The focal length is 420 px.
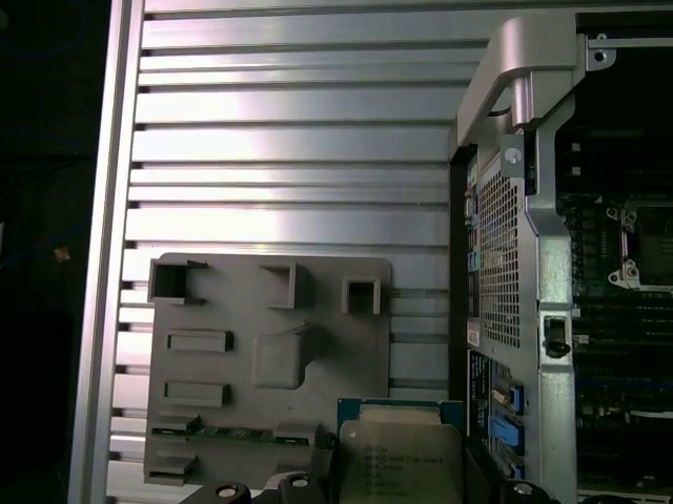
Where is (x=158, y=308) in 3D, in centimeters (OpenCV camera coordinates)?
(-15.8, 4.4, 36.7)

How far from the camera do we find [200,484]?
36.2 cm

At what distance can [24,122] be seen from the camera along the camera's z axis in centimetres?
136.8

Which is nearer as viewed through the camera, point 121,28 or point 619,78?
point 619,78

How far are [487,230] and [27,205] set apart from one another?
1.528 m

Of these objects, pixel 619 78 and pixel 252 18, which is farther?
pixel 252 18

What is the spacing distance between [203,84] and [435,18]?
225 millimetres

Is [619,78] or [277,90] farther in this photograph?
[277,90]

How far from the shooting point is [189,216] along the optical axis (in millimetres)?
382

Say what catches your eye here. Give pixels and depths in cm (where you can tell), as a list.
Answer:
- case wall (505, 242)
- fixture plate (268, 362): 23.8 cm
- table slats (294, 158): 38.2 cm
- cpu (400, 457): 14.2 cm

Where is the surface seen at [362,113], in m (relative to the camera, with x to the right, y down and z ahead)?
(0.024, -0.133, 0.382)

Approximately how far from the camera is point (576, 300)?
0.338 m

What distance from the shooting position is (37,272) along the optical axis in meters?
1.313

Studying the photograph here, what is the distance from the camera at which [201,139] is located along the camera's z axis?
387 mm

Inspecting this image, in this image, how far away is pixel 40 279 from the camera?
1311mm

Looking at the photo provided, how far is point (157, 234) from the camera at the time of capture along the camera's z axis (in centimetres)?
38.3

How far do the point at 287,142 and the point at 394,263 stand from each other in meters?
0.148

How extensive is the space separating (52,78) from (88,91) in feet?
0.471
